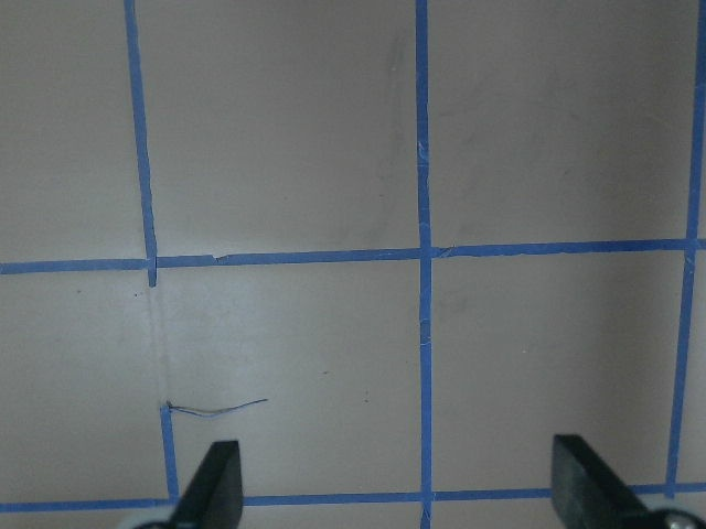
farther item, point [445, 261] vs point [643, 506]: point [445, 261]
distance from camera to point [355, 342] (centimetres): 47
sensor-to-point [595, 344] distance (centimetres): 47
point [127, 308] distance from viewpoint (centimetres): 47
